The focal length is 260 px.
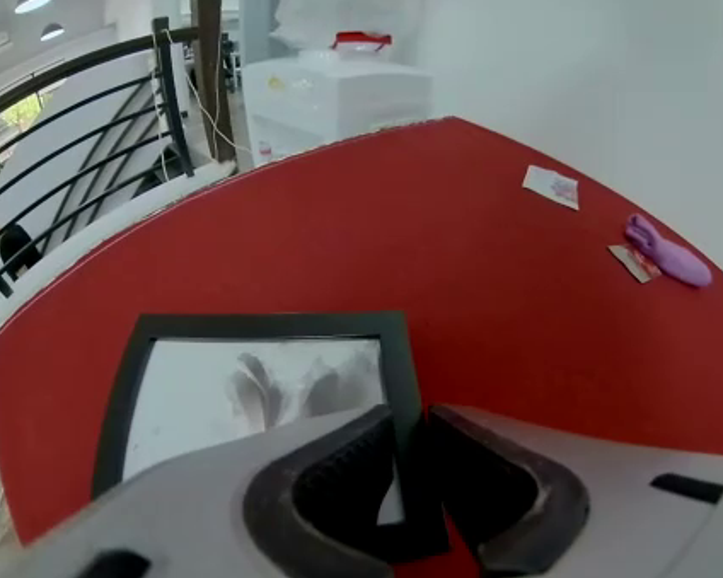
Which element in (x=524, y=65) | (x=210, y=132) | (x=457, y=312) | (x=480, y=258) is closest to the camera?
(x=457, y=312)

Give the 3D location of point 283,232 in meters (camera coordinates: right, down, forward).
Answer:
(-0.061, -0.044, 0.199)

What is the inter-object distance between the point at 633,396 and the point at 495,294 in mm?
128

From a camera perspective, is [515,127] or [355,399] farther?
[515,127]

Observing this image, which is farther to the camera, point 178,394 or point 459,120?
point 459,120

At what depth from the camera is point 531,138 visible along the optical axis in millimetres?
416

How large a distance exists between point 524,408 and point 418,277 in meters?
0.107

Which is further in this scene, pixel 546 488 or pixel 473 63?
pixel 473 63

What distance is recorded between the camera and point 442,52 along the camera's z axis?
427 mm

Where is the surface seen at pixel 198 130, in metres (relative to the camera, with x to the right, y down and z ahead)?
(-1.511, -1.389, 1.957)

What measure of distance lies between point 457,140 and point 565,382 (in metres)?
0.417

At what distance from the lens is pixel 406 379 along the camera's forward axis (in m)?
0.121

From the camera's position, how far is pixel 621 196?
1.077 ft

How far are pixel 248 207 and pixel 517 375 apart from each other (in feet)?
0.805

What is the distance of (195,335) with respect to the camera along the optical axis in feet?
0.417

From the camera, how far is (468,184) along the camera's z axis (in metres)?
0.275

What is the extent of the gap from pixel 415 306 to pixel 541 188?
0.297 meters

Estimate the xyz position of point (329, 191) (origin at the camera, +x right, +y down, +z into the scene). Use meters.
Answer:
(-0.032, -0.094, 0.242)

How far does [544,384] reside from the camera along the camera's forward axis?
0.123m

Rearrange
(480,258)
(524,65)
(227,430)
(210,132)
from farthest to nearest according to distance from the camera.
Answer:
1. (210,132)
2. (524,65)
3. (480,258)
4. (227,430)

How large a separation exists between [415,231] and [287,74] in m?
0.386

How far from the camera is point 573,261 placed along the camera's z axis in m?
0.196

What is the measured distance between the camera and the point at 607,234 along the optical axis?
23.4 cm
